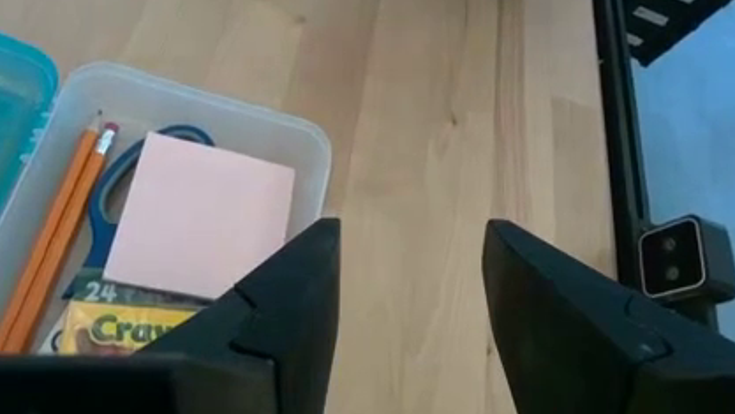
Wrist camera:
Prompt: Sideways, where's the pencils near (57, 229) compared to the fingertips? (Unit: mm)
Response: Left: 151 millimeters

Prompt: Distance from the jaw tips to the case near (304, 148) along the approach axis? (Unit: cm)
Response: 19.5 centimeters

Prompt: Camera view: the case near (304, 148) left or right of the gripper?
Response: Left

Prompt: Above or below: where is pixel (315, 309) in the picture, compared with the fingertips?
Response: Below

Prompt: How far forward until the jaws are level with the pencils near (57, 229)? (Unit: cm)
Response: 13.7 centimeters

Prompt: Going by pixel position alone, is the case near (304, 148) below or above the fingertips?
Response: Above

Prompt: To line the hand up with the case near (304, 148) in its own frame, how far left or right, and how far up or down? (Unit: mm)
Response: Left: 42 millimeters and down: 49 millimeters

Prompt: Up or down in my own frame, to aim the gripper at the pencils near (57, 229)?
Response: Down

